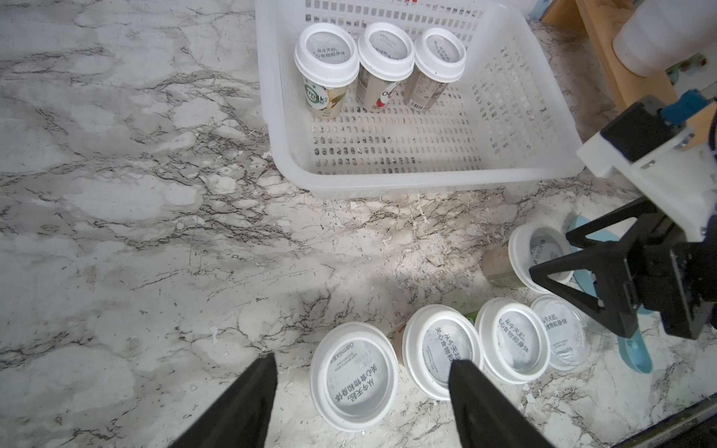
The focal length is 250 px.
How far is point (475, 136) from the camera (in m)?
0.396
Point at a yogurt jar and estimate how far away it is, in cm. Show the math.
Pixel: (325, 50)
Edge pixels: (302, 76), (358, 61)
Apparent size = √((358 − 302)² + (76 − 61)²) = 58 px
Physical size ≈ 6.2 cm
Depth = focal length × physical size ÷ apparent size = 250 × 6.2 ÷ 58 = 26.7 cm
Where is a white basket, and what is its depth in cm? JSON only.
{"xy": [496, 133], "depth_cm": 35.7}
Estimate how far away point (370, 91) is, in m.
0.317
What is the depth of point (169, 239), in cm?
25.7
